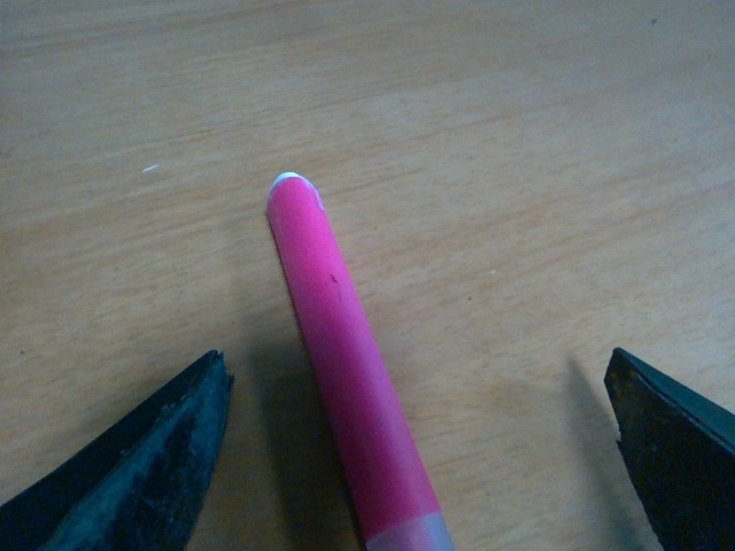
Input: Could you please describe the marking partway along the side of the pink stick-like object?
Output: A small dark mark
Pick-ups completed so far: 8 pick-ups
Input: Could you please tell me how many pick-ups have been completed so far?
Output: 8 pick-ups
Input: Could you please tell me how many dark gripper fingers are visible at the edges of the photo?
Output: Two
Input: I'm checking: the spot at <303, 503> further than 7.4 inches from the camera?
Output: no
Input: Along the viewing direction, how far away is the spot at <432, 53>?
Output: Somewhere near 8.0 inches.
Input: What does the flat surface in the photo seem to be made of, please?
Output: Wood
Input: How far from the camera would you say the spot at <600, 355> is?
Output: It's 4.6 inches away.
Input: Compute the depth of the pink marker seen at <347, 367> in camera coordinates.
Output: About 3.8 inches from the camera.
